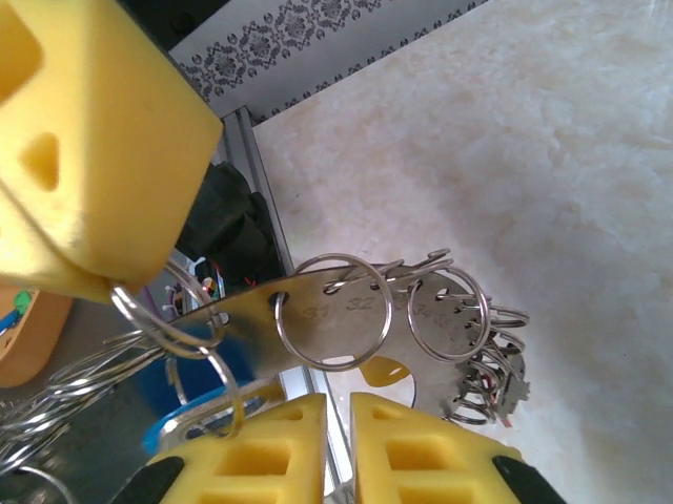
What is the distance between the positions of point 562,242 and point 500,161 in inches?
4.48

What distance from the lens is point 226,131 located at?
0.636 m

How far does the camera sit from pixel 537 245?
1.186 feet

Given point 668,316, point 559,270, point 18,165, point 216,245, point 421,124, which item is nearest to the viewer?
point 18,165

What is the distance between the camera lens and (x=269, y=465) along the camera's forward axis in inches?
2.82

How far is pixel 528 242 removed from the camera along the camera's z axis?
1.201 feet

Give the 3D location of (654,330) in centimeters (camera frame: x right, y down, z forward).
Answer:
(22.9, 5.3, 29.5)

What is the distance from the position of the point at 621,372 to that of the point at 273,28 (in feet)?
1.921

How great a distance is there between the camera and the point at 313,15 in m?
0.594

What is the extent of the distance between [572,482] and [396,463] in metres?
0.266

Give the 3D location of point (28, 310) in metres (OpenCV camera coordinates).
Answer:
(-0.355, 0.062, 0.472)

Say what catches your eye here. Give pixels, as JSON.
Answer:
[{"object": "keyring", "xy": [347, 299]}, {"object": "blue key", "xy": [159, 387]}]

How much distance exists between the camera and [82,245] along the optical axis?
0.050 meters

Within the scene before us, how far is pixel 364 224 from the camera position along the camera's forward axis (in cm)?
44.4

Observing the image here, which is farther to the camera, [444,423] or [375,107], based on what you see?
[375,107]

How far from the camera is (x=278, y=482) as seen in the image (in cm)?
5.8

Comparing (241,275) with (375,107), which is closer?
(241,275)

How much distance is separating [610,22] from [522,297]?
371 mm
